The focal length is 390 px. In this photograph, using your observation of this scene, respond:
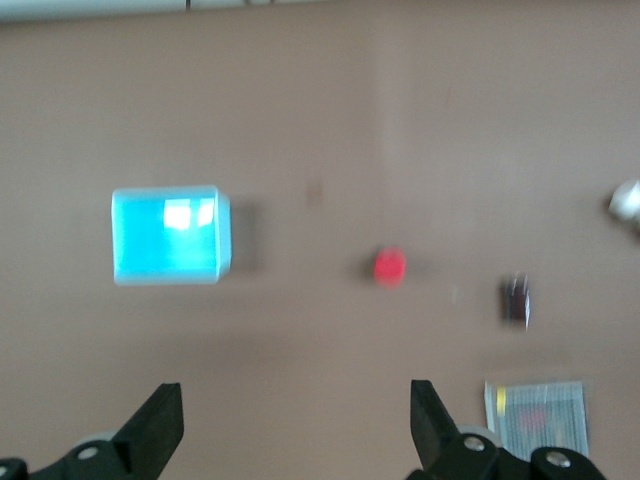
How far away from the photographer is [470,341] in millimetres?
548

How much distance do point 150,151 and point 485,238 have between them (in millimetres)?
501

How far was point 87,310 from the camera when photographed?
589 millimetres

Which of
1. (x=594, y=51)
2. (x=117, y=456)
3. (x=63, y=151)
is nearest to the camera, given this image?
(x=117, y=456)

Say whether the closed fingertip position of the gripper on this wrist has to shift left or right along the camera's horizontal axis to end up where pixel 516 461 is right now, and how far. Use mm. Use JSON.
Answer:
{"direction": "right", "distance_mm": 63}

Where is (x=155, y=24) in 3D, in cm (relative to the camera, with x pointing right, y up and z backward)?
(-24.6, 32.2, -56.3)

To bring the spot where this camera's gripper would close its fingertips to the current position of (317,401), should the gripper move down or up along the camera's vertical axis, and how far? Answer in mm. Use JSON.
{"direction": "down", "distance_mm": 168}

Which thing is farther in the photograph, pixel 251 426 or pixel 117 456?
pixel 251 426

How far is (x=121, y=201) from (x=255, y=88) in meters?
0.24

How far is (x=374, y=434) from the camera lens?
0.56 m

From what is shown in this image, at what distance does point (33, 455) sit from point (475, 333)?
2.302 ft

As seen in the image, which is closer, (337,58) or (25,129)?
(337,58)

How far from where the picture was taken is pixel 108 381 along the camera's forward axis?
1.936ft

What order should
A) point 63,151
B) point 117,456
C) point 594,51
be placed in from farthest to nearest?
point 63,151
point 594,51
point 117,456

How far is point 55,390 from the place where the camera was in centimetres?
59.7

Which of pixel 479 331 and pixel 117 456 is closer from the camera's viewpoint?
pixel 117 456

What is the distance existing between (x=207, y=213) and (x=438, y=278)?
0.34 metres

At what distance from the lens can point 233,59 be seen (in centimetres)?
55.7

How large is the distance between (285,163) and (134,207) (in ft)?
0.72

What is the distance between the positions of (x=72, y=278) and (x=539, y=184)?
69.8 cm

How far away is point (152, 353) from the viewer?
1.913 feet

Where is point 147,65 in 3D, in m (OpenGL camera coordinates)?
(-0.259, 0.264, -0.567)

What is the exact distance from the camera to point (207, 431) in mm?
581

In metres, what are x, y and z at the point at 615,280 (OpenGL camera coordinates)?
(0.403, -0.050, -0.529)

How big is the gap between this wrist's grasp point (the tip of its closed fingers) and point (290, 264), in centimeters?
40.2

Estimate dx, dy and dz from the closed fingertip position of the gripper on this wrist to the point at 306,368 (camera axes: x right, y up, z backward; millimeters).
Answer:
(-14, -119, -402)

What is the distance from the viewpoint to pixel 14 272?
595mm
